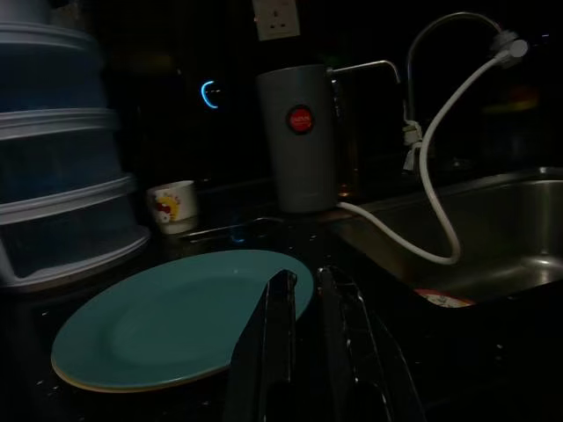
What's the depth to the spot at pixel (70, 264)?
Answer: 495mm
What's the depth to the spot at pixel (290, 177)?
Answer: 606mm
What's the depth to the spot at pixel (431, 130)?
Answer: 587mm
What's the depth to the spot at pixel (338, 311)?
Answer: 83mm
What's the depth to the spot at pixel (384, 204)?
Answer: 658mm
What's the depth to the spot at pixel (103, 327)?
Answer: 312mm
